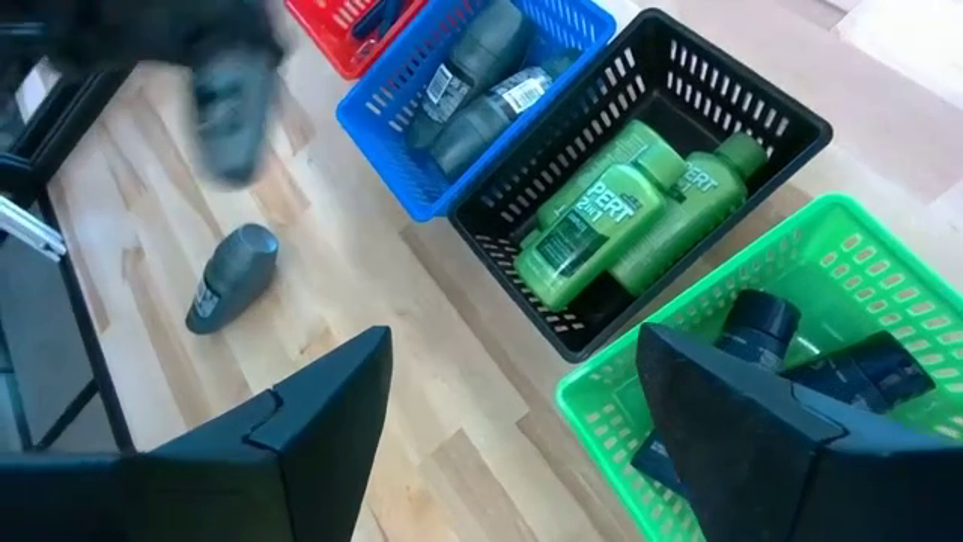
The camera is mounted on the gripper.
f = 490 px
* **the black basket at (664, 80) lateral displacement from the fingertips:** Right 9.5 centimeters
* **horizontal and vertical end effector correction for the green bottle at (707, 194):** Right 10.4 centimeters; up 0.5 centimeters
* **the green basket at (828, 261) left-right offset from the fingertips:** Right 15.4 centimeters
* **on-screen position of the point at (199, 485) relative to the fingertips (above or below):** Below
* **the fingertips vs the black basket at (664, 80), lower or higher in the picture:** Lower
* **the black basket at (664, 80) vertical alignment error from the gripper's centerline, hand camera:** Up 5.9 centimeters
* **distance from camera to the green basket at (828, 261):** 23.0 centimeters
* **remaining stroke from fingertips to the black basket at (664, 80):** 20.5 centimeters
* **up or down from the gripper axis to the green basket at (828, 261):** Down
